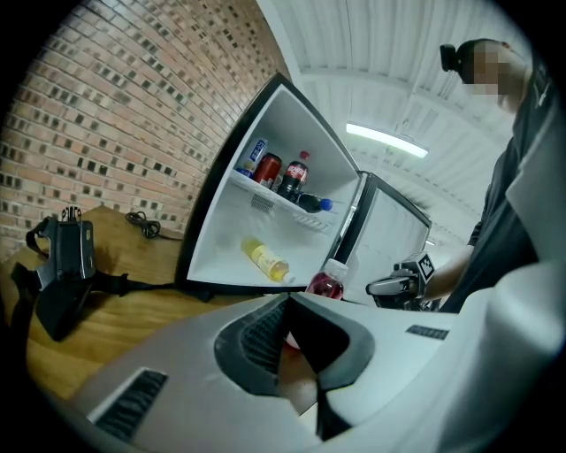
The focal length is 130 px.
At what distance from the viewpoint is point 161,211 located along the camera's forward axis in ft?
2.664

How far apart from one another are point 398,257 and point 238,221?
638mm

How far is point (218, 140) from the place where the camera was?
3.128 ft

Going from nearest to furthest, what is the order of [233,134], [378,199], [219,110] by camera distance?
[233,134]
[378,199]
[219,110]

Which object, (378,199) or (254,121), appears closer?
(254,121)

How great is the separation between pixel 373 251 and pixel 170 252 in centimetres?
65.2

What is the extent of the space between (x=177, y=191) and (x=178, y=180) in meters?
0.092

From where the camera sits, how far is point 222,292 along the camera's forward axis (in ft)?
0.861

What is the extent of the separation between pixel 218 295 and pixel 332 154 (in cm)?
48.7

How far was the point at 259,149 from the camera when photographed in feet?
1.085

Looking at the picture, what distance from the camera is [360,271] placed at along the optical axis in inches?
16.56

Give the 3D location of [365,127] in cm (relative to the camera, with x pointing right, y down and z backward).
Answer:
(107.1, -130.2, -136.4)

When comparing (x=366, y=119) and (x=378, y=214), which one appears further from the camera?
(x=366, y=119)

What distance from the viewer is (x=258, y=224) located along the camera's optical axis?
1.623 feet

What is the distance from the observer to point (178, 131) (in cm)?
65.7

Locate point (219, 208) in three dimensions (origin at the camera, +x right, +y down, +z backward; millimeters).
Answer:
(-202, -56, -391)

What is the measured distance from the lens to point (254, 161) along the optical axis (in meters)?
0.334

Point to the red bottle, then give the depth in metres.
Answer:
(329, 281), 0.217 metres
